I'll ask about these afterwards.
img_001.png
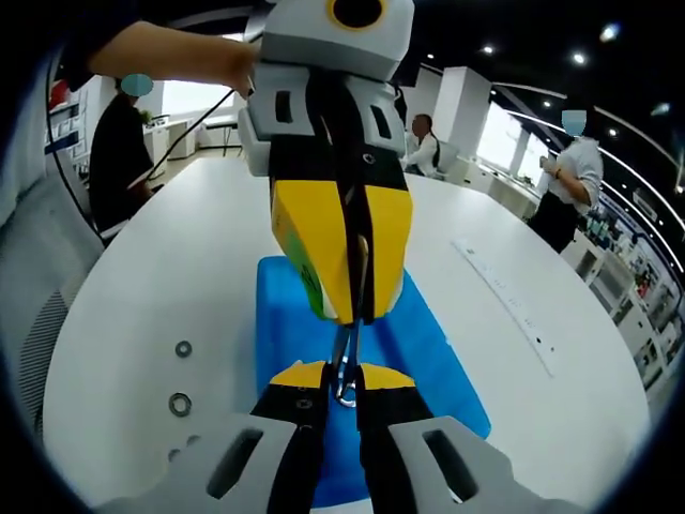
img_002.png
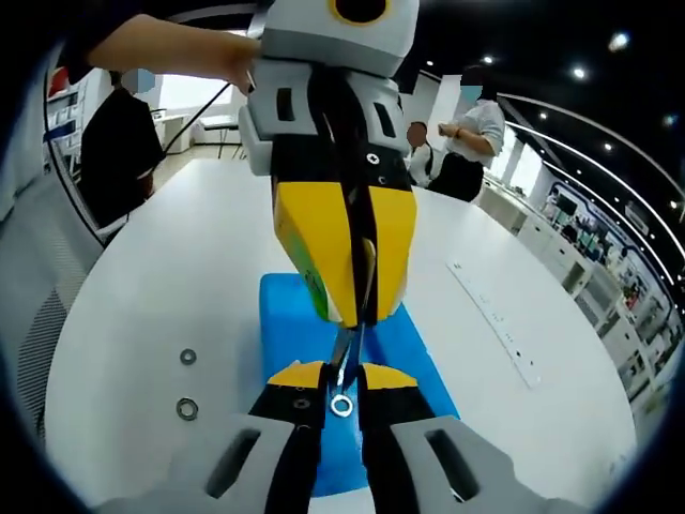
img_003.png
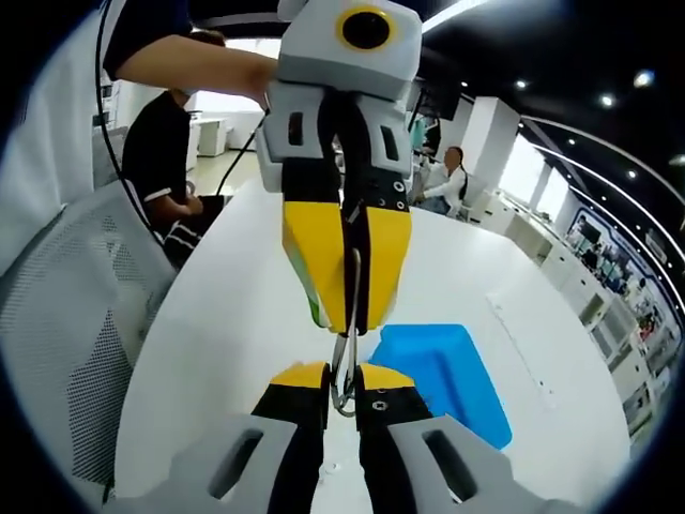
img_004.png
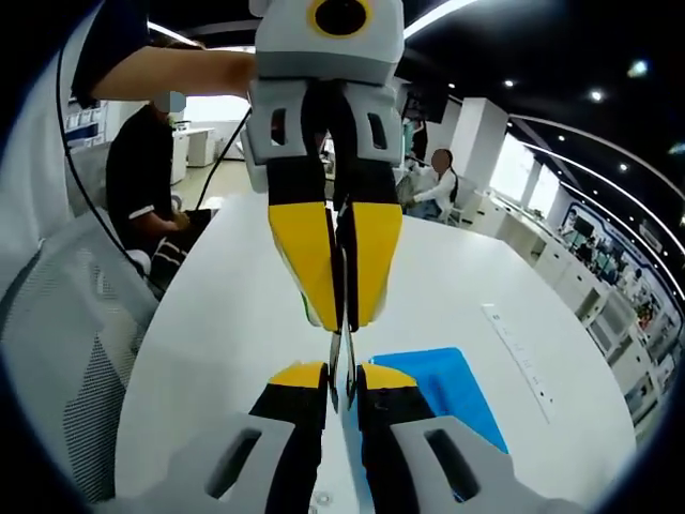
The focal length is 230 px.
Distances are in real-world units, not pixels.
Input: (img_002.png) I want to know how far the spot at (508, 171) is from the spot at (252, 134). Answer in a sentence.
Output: Measured in 3D, the distance from the spot at (508, 171) to the spot at (252, 134) is 20 feet.
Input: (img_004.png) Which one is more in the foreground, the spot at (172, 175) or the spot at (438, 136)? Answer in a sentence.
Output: Between the spot at (172, 175) and the spot at (438, 136), the one more in the foreground is the spot at (172, 175).
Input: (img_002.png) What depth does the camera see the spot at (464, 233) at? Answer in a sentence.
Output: From the lens, the spot at (464, 233) is about 2 feet away.
